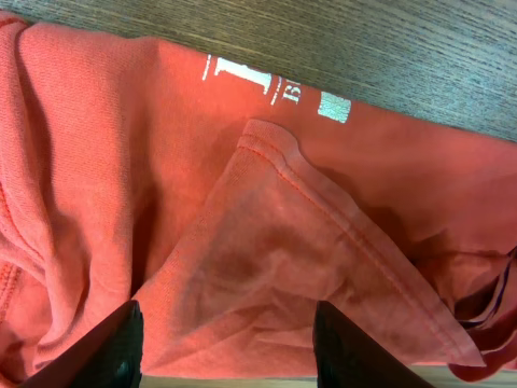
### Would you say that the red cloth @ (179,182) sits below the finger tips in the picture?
no

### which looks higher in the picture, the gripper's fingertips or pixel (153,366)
the gripper's fingertips

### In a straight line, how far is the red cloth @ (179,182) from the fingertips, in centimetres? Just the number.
7.1

